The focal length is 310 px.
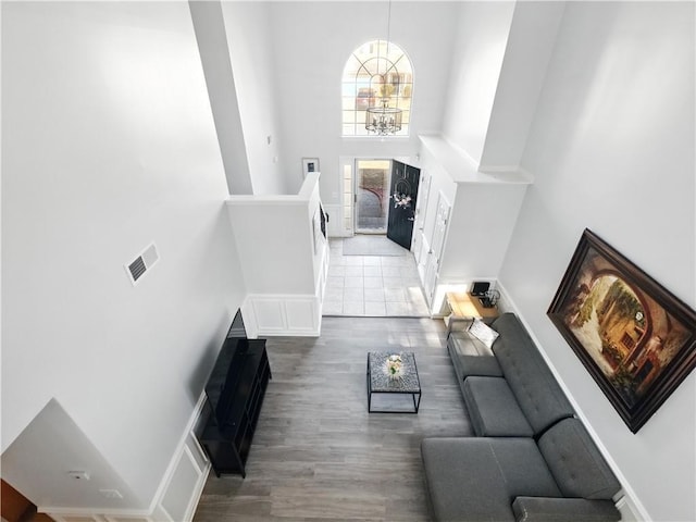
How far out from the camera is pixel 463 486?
307cm

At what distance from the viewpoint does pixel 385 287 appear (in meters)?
6.60

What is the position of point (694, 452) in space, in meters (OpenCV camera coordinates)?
(2.33, 1.29, 2.11)

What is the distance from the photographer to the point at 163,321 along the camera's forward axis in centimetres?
279

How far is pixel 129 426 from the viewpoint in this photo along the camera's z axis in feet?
7.85

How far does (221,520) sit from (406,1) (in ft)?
27.4

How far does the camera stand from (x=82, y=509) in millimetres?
2605

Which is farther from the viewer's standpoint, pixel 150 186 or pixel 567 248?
pixel 567 248

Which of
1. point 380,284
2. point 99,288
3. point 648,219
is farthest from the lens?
point 380,284

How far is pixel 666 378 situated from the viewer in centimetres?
229

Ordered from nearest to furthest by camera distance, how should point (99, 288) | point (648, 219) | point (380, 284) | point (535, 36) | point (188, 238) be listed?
point (99, 288) < point (648, 219) < point (188, 238) < point (535, 36) < point (380, 284)

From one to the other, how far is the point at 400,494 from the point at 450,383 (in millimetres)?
1673

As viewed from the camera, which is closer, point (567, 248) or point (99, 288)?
point (99, 288)

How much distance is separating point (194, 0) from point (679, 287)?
5656mm

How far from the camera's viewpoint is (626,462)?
265cm

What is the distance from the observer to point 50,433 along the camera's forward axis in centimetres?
197

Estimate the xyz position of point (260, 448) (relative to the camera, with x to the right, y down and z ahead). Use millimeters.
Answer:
(-1067, 2287, 3826)

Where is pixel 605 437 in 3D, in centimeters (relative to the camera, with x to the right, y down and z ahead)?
(237, 163, 289)

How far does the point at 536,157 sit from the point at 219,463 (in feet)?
17.9

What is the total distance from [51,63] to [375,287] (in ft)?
18.3

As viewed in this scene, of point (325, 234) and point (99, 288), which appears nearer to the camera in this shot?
point (99, 288)

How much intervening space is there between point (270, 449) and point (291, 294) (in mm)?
2143

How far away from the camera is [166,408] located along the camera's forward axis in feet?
9.43
